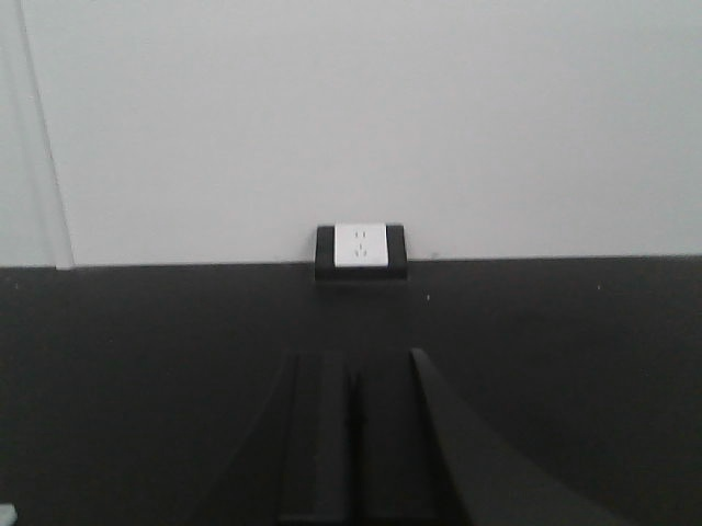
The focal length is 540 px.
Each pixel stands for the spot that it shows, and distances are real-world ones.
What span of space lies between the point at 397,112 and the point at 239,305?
1.260ft

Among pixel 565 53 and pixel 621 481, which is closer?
pixel 621 481

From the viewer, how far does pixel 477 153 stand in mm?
876

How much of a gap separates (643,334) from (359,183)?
46.2 centimetres

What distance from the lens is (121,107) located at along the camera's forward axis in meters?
0.849

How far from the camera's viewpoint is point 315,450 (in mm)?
82

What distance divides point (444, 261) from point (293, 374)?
0.836m

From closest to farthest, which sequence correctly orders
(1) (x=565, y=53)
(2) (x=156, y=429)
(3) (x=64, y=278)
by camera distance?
1. (2) (x=156, y=429)
2. (1) (x=565, y=53)
3. (3) (x=64, y=278)

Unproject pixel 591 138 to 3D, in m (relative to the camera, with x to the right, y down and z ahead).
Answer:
(0.382, -0.170, 0.867)

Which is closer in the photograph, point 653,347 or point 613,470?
point 613,470

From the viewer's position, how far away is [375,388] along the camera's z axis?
0.105 m

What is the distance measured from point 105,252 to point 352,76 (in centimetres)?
51.3

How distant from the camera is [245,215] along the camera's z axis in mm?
912

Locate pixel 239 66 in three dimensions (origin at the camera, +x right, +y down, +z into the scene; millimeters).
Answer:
(-169, -273, 829)

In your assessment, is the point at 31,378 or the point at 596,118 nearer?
the point at 31,378

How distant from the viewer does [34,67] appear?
2.712ft

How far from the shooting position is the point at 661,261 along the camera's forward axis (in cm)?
90.2

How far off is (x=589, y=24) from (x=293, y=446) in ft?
2.912

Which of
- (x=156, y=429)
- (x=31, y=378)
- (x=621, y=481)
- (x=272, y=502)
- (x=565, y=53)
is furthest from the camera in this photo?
(x=565, y=53)

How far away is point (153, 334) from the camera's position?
714 mm

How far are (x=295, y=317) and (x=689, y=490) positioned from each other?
0.477 m

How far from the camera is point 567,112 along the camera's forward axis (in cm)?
85.3

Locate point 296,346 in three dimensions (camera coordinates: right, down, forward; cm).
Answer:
(-6.7, 12.6, 66.8)
